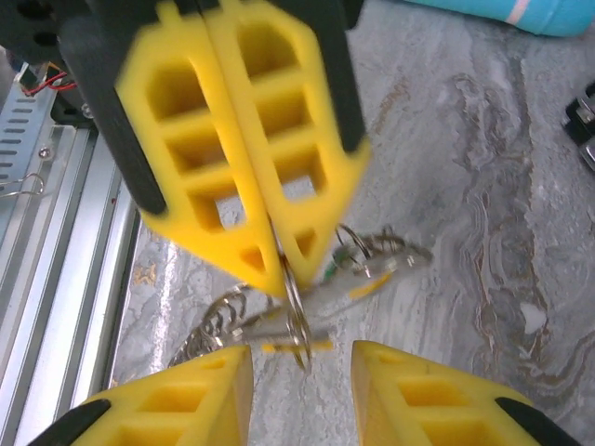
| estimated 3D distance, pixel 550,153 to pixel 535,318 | 14.6 cm |
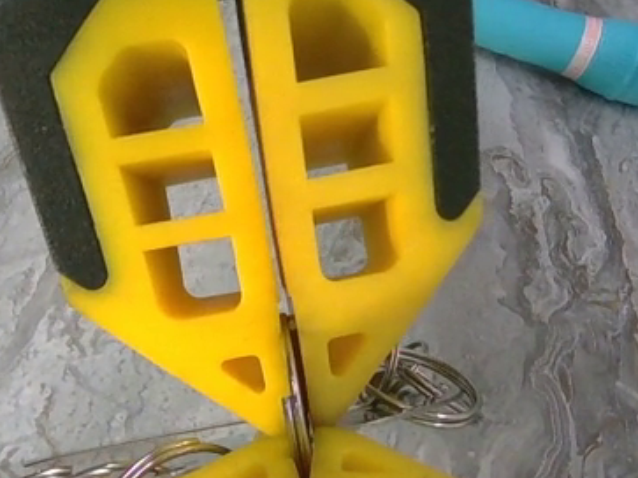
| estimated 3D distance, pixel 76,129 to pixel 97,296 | 2.1 cm |
